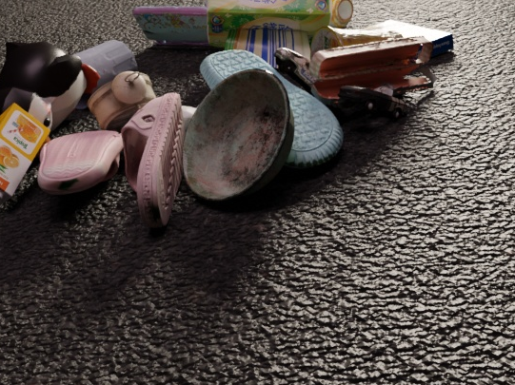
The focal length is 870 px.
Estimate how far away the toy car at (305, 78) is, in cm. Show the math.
Edge pixels: (274, 51), (337, 99)
Physical span across the view: about 10.2 cm
Apparent span = sqrt((337 - 274)^2 + (99 - 51)^2) = 79 px
Depth = focal length * physical span / apparent span = 870 * 10.2 / 79 = 112.3 cm
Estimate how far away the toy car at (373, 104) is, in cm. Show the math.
Edge pixels: (339, 102), (409, 106)
Physical span across the view: about 8.6 cm
Apparent span = sqrt((409 - 339)^2 + (106 - 102)^2) = 70 px
Depth = focal length * physical span / apparent span = 870 * 8.6 / 70 = 106.9 cm
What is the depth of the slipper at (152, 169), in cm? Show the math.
Edge pixels: (152, 99), (152, 228)
Physical span across the view: about 14.8 cm
Apparent span = 228 - 99 = 129 px
Depth = focal length * physical span / apparent span = 870 * 14.8 / 129 = 99.8 cm
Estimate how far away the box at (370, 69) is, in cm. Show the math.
Edge pixels: (310, 72), (430, 55)
Physical span across the view: about 15.3 cm
Apparent span = sqrt((430 - 310)^2 + (72 - 55)^2) = 121 px
Depth = focal length * physical span / apparent span = 870 * 15.3 / 121 = 110.0 cm
